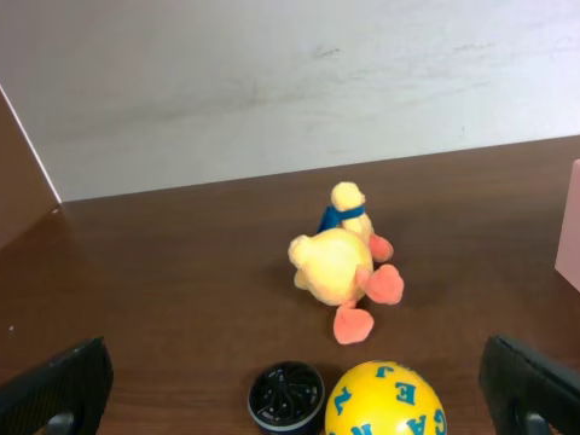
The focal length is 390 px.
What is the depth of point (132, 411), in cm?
29.5
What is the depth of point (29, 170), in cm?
67.3
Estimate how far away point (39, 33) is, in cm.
58.2
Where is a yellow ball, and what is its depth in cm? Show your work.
Location: (384, 402)
Edge pixels: (329, 398), (438, 398)
Size in pixels = 438 - 329 = 109 px
Physical size: about 6.0 cm
Depth = focal length * physical size / size in pixels = 390 * 6.0 / 109 = 21.5 cm
